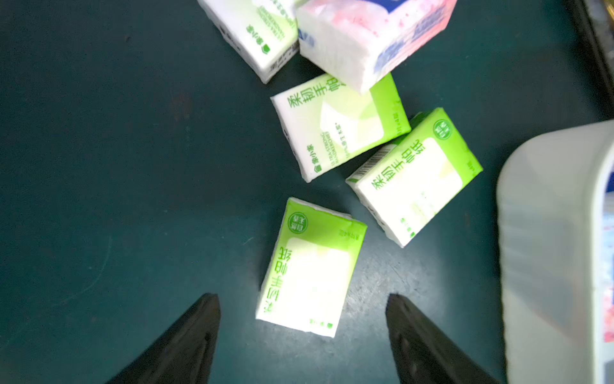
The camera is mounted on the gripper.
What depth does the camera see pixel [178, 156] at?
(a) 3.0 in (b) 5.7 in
b
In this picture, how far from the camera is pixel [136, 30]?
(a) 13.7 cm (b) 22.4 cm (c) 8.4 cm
a
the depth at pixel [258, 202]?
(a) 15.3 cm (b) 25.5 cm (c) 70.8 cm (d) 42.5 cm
a
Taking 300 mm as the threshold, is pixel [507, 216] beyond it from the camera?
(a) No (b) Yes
a
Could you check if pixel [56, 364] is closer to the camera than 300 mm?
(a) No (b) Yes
b
